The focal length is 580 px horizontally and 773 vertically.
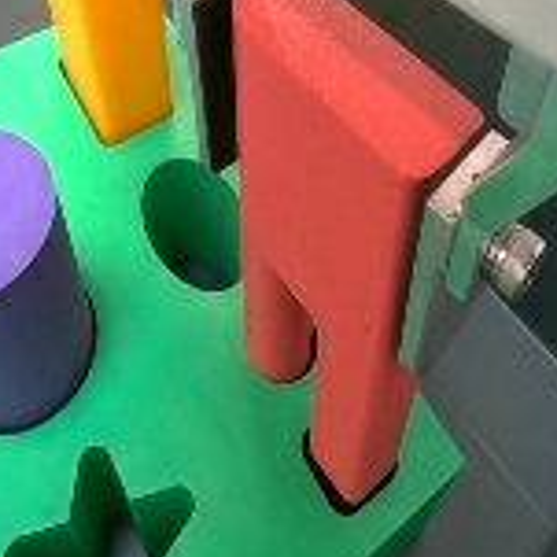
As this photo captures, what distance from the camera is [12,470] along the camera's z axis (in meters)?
0.180

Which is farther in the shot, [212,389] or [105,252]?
[105,252]

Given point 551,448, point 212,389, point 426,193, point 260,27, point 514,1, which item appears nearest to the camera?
point 514,1

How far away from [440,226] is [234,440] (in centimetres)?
10.7

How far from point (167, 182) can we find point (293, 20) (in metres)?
0.133

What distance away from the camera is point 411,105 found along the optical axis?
114 mm

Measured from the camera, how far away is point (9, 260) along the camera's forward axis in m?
0.156

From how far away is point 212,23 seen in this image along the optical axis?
14.0 centimetres

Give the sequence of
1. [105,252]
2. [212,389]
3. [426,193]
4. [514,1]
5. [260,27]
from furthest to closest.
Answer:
1. [105,252]
2. [212,389]
3. [260,27]
4. [426,193]
5. [514,1]

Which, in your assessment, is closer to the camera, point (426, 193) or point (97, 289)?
point (426, 193)

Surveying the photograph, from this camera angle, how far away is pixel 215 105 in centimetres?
15.4

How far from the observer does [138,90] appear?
9.46 inches

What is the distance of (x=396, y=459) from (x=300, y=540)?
0.124 ft

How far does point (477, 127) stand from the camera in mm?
111

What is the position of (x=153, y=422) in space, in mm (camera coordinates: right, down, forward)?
(-41, 36, 190)

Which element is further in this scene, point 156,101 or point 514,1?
point 156,101

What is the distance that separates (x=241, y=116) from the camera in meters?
0.145

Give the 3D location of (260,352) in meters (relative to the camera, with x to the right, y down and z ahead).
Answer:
(-0.006, 0.019, 0.191)

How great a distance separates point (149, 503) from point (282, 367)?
0.179ft

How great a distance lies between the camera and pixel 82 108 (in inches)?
10.11

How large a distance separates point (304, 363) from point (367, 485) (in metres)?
0.041

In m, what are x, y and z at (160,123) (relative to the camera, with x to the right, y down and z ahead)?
(-0.051, -0.050, 0.254)

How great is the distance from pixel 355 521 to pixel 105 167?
146mm
